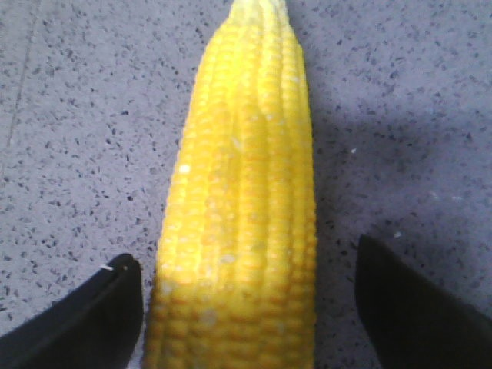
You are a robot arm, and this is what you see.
<question>side-to-side offset of the corn at pixel (233,301) from fingertips</question>
<answer>left: 6 mm</answer>
